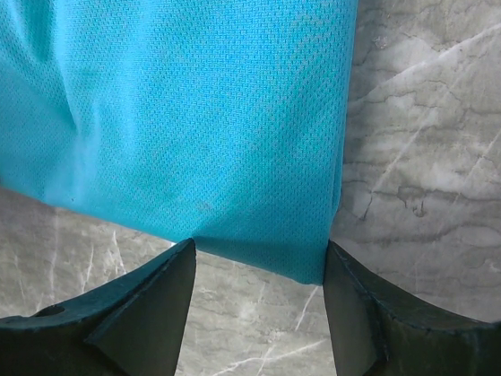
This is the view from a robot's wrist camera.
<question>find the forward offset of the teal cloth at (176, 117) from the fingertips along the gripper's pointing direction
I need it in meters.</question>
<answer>0.032m</answer>
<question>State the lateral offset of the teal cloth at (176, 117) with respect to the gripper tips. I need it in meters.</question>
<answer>0.031m left</answer>
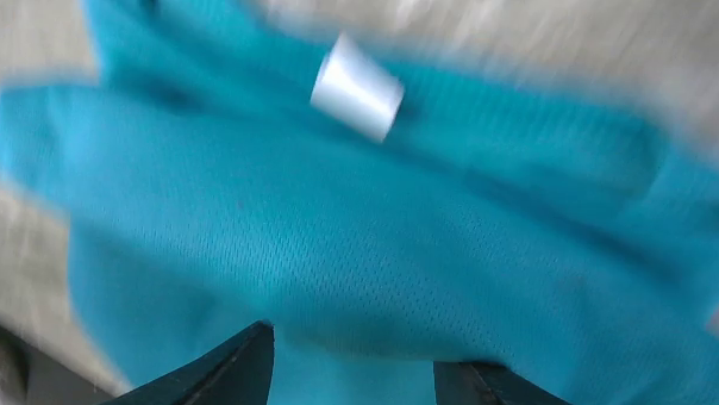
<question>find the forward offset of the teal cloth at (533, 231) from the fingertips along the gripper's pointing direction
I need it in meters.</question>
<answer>0.010m</answer>
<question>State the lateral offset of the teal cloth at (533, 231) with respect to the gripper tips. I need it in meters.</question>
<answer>0.051m right</answer>
